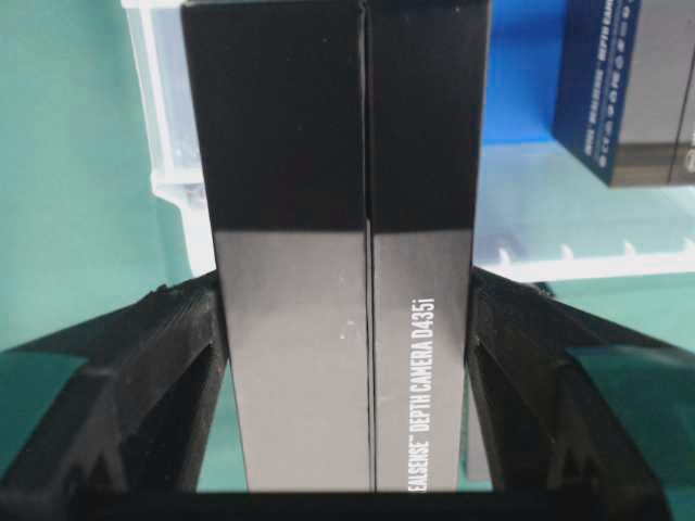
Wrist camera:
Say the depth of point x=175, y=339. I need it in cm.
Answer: Maybe 12.7 cm.
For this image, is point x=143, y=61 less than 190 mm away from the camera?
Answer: nope
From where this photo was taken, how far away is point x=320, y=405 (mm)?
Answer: Maybe 159 mm.
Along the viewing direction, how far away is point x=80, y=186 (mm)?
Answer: Around 455 mm.
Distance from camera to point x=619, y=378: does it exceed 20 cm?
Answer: nope
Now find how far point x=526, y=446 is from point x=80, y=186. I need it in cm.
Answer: Best guess: 39.4 cm.
